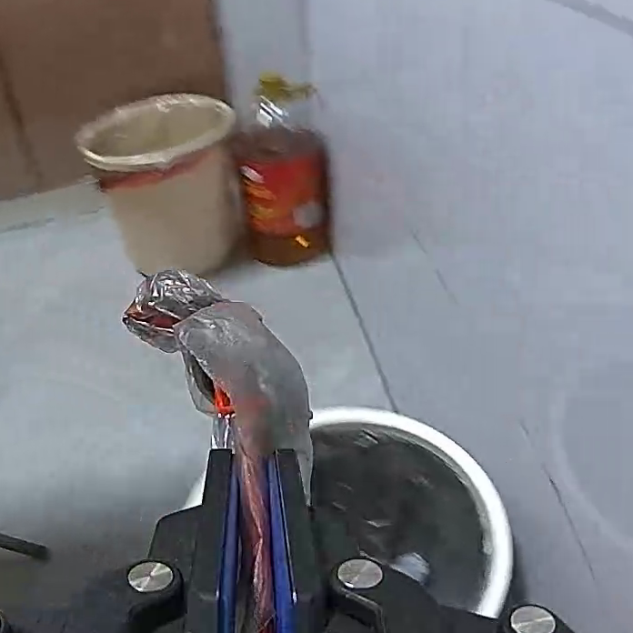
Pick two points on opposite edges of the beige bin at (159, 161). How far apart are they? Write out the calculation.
Physical size ≈ 22.8 cm
Opposite edges: (101, 187), (233, 182)
Apparent size = √((233 − 101)² + (187 − 182)²) = 132 px
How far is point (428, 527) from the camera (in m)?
0.471
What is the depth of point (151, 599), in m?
0.074
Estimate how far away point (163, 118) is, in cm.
103.3
